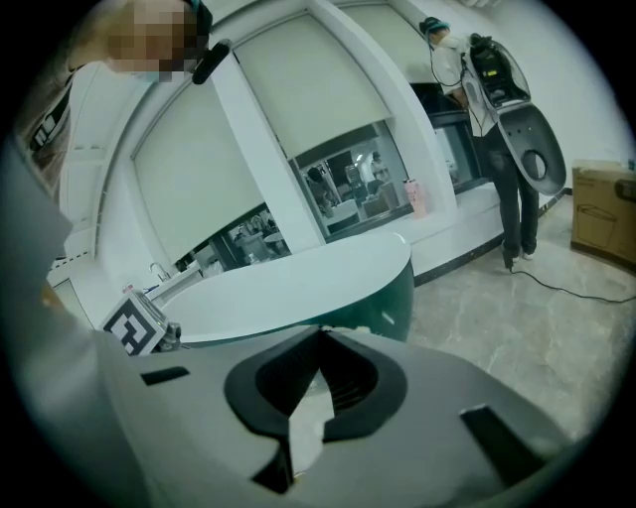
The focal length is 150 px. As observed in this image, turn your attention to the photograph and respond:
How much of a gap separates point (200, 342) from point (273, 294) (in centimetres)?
55.1

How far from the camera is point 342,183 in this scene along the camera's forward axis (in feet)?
3.74

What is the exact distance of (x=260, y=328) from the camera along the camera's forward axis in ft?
1.12

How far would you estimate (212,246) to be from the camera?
125.3 centimetres

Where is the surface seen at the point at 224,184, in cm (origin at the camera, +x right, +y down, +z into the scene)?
(-73.4, -52.8, 97.7)

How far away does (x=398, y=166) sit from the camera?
102.3 centimetres

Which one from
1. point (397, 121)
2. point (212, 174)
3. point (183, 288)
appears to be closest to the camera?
point (397, 121)

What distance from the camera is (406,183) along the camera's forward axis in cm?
80.1

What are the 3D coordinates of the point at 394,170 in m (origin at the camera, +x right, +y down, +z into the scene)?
(0.591, -0.665, 1.047)

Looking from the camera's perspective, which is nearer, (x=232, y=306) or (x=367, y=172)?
(x=232, y=306)

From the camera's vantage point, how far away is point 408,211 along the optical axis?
1.04 metres

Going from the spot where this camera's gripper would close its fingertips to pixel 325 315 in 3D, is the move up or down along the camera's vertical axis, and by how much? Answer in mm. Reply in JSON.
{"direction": "down", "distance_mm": 91}

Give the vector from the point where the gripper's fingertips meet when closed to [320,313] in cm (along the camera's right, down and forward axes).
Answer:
(0.8, 8.7, 23.0)

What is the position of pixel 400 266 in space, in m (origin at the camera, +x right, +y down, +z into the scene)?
(0.225, 0.037, 0.389)

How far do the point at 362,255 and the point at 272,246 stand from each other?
39.27 inches

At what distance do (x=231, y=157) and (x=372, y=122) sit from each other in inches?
39.88

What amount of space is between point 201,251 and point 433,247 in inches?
83.25

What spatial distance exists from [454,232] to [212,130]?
1.90 meters

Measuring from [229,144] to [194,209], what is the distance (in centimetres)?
63.7

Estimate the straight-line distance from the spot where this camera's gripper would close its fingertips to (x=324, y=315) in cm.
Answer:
24.4

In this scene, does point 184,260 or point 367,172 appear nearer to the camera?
point 367,172

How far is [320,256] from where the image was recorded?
2.858ft

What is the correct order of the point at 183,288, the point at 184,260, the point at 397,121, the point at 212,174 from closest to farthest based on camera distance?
the point at 397,121, the point at 183,288, the point at 212,174, the point at 184,260

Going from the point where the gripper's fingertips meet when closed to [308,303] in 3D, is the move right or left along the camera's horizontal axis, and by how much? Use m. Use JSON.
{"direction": "left", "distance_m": 0.064}

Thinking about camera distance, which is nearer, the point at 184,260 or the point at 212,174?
the point at 212,174

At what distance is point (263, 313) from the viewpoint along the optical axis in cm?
85.4

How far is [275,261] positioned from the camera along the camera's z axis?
3.044 feet
